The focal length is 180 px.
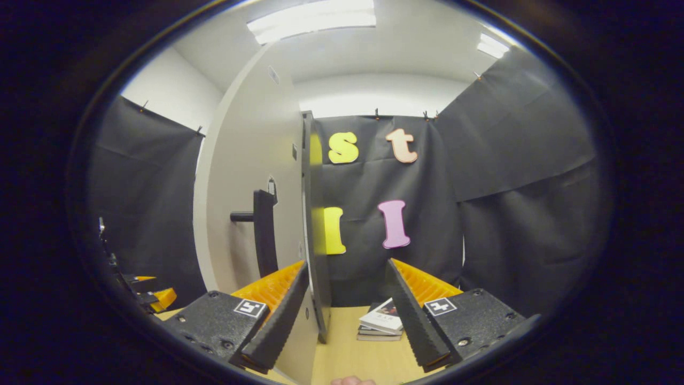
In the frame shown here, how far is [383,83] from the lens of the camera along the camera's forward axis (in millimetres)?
1248

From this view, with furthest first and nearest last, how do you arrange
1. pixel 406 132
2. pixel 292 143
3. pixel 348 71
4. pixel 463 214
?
pixel 348 71 → pixel 406 132 → pixel 463 214 → pixel 292 143

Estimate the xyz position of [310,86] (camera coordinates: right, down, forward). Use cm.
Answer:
(-32.5, -121.9, 132.2)

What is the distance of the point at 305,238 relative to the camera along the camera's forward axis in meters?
0.433

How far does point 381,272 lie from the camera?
86.0 centimetres

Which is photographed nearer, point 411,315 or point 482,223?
point 411,315

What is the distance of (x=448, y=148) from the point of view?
0.928 metres

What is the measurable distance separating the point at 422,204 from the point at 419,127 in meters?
0.639

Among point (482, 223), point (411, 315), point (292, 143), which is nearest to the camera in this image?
point (411, 315)

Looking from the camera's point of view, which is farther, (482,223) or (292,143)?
(482,223)

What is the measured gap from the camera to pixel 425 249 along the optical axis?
33.87 inches

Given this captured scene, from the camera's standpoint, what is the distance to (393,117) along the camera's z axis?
3.623 feet

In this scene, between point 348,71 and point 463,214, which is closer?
point 463,214

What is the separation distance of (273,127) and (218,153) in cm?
16.6

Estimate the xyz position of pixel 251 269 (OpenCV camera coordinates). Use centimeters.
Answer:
(-9.8, 8.7, 14.6)

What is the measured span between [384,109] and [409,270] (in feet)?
4.442

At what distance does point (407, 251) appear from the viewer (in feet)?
2.857

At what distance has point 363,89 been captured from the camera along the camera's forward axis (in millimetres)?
1241

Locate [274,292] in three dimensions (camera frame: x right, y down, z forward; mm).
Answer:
(-45, 72, 90)

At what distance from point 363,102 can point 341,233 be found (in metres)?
1.144

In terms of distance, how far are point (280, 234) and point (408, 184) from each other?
86.0cm

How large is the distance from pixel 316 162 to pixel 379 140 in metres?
0.634

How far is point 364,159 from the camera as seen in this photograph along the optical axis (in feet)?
3.365
